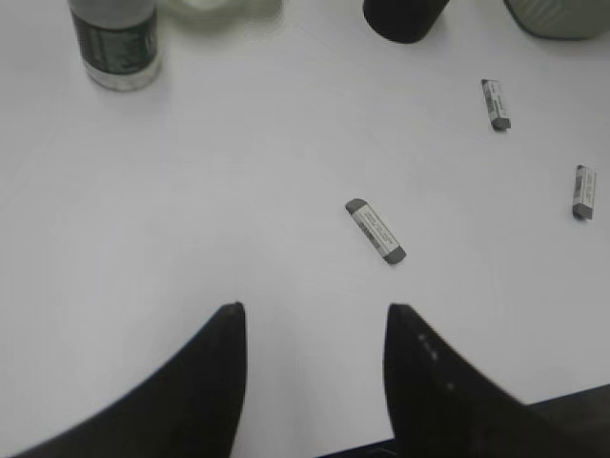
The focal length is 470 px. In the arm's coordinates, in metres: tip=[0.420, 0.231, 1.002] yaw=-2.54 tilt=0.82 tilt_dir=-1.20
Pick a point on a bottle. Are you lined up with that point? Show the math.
Bottle: pixel (115, 29)
Going straight down, the gripper lands at: (227, 392)
Error right in the picture ≈ -0.101 m
Error up in the picture ≈ 0.227 m
Picture right, in the arm's axes = (cos(yaw), sin(yaw)) = (cos(-2.54), sin(-2.54)) = (-0.824, -0.566)
Picture up, in the arm's axes = (-sin(yaw), cos(yaw)) = (0.566, -0.824)
Move = error right · picture right + error up · picture up = -0.101 · (-0.824, -0.566) + 0.227 · (0.566, -0.824) = (0.212, -0.130) m
Goal = tip + move = (0.420, 0.231) + (0.212, -0.130) = (0.632, 0.101) m
Distance to move = √(0.212² + (-0.130)²) = 0.249 m
Lined up (within 0.02 m)? 0.249 ≥ 0.02, so no
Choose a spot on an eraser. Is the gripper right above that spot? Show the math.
Eraser: pixel (365, 217)
Going straight down, the gripper lands at: (227, 392)
Error right in the picture ≈ 0.103 m
Error up in the picture ≈ 0.138 m
Picture right, in the arm's axes = (cos(yaw), sin(yaw)) = (cos(-2.54), sin(-2.54)) = (-0.824, -0.566)
Picture up, in the arm's axes = (-sin(yaw), cos(yaw)) = (0.566, -0.824)
Move = error right · picture right + error up · picture up = 0.103 · (-0.824, -0.566) + 0.138 · (0.566, -0.824) = (-0.007, -0.172) m
Goal = tip + move = (0.420, 0.231) + (-0.007, -0.172) = (0.413, 0.059) m
Distance to move = √((-0.007)² + (-0.172)²) = 0.172 m
Lined up (within 0.02 m)? 0.172 ≥ 0.02, so no
